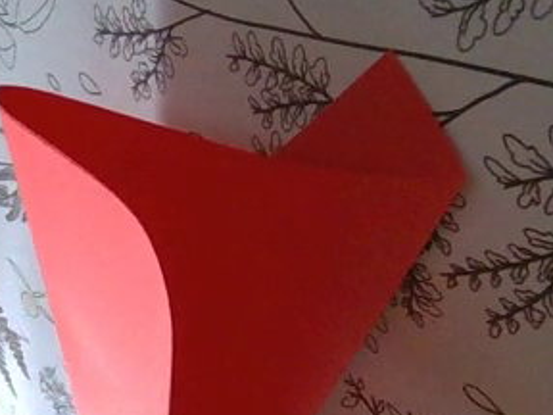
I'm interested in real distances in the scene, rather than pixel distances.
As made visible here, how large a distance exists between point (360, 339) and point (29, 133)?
0.058m

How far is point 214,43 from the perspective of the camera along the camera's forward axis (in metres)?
0.113

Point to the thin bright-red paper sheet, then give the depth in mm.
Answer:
(250, 277), 95 mm

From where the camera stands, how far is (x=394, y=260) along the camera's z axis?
99 mm

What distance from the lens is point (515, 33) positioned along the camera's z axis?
82 mm

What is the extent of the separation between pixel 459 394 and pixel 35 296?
0.409ft

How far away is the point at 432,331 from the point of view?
4.05 inches

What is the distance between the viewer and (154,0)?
0.388ft

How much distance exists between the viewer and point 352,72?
0.320 ft

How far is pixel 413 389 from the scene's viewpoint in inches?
4.28

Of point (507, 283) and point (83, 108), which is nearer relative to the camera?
point (507, 283)

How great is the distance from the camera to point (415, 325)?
0.105 m

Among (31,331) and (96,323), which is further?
(31,331)

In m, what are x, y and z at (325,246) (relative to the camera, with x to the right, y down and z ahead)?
(0.006, 0.005, 0.097)

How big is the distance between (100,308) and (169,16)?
5.0 cm

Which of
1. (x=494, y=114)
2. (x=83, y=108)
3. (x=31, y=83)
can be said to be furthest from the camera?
(x=31, y=83)

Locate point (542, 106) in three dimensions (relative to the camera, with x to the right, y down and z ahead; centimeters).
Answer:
(2.7, -1.0, 8.3)

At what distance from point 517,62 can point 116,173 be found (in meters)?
0.052
